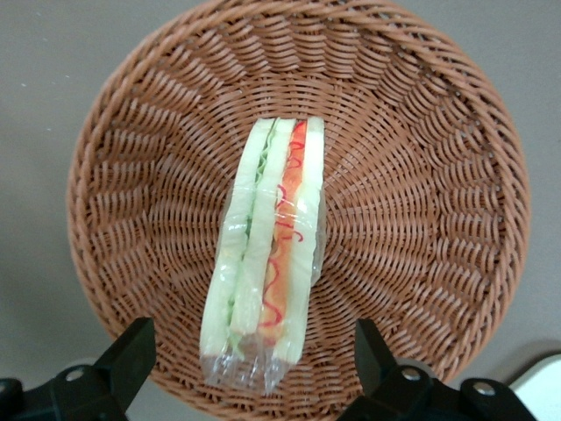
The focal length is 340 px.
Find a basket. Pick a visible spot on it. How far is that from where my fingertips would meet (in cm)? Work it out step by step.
Where the fingertips would meet: pixel (257, 324), depth ≈ 16.3 cm
Basket: pixel (421, 203), depth ≈ 24.7 cm
Ahead = object depth - fingertip depth = 24.7 - 16.3 = 8.4 cm
Right of the fingertips ≈ 11.3 cm
Down from the fingertips ≈ -6.1 cm
Total distance = sqrt(ahead^2 + right^2 + down^2) = sqrt(8.4^2 + 11.3^2 + (-6.1)^2) = 15.3 cm
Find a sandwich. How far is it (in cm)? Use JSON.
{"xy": [267, 254], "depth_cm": 16.4}
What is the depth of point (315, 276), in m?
0.18
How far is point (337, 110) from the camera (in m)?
0.24
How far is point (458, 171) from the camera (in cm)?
22.3
